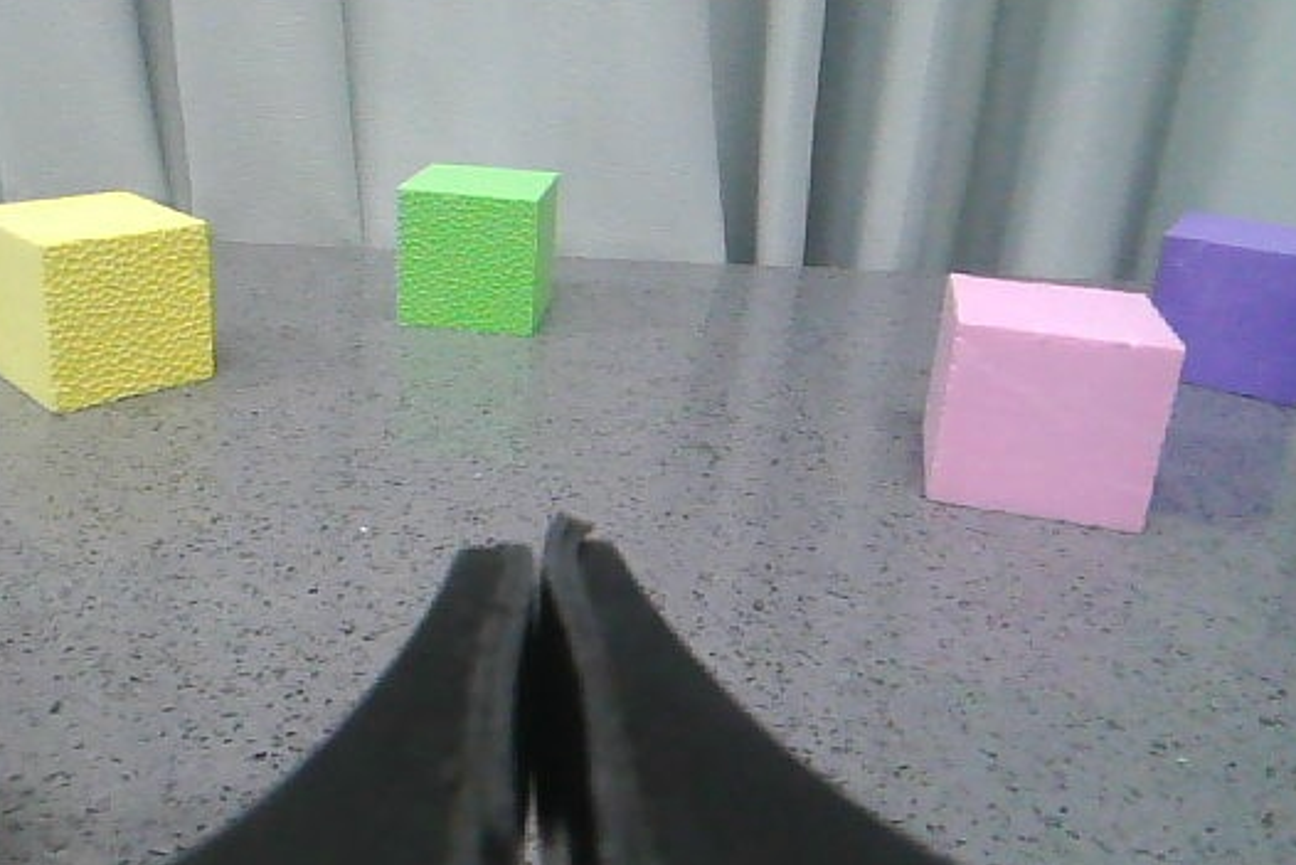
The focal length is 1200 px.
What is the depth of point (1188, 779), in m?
0.259
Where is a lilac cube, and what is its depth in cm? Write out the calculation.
Position in the image: (1235, 287)
Edges: (1224, 390), (1250, 219)
Apparent size = √((1250 − 1224)² + (390 − 219)²) = 173 px
True size ≈ 7.2 cm
Distance from the camera = focal length × true size / apparent size = 1200 × 7.2 / 173 = 49.9 cm
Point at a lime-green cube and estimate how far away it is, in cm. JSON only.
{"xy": [474, 237], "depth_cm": 50.4}
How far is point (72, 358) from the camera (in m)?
0.412
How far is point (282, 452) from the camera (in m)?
0.394
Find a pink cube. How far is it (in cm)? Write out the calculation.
Position in the image: (1055, 378)
Edges: (1034, 513), (1070, 287)
Apparent size = √((1070 − 1034)² + (513 − 287)²) = 229 px
True size ≈ 7.5 cm
Distance from the camera = focal length × true size / apparent size = 1200 × 7.5 / 229 = 39.3 cm
